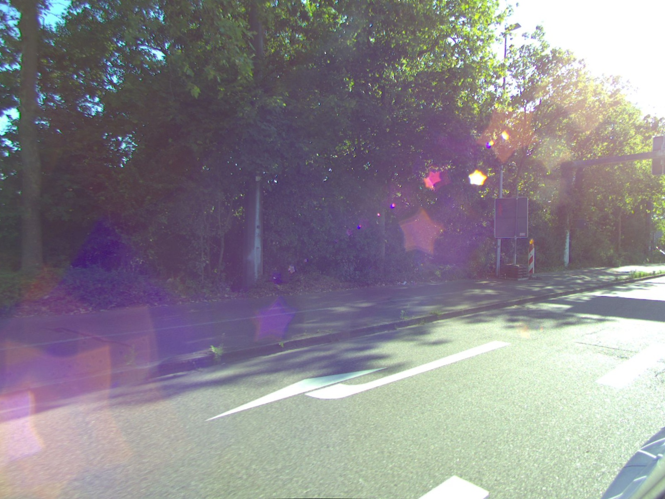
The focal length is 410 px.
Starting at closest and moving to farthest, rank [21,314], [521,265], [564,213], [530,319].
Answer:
[21,314]
[530,319]
[521,265]
[564,213]

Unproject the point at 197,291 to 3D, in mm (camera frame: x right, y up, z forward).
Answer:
(-3034, -907, 9176)

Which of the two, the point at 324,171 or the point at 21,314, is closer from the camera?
the point at 21,314

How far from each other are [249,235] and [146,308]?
3306mm

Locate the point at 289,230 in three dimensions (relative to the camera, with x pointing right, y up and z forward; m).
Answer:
(-1.14, 0.47, 10.93)

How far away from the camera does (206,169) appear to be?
348 inches

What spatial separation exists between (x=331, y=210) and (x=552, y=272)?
13.0 meters

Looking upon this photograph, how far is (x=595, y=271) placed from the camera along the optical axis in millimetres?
21316

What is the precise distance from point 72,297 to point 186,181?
313 centimetres

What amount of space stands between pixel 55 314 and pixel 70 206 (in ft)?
7.18

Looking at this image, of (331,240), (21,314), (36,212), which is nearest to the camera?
(21,314)

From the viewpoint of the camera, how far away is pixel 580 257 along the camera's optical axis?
26064 millimetres

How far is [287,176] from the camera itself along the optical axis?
1039cm

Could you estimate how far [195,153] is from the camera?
9.66m

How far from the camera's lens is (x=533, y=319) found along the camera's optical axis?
341 inches

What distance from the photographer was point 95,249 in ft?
29.4

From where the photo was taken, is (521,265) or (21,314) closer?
(21,314)

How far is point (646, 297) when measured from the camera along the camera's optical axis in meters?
12.4

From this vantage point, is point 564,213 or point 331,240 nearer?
point 331,240

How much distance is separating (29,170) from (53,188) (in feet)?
1.80

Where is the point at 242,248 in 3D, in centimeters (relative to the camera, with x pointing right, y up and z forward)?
(-245, 2, 1108)

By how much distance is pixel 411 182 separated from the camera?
1368 cm

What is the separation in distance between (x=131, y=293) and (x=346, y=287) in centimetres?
582
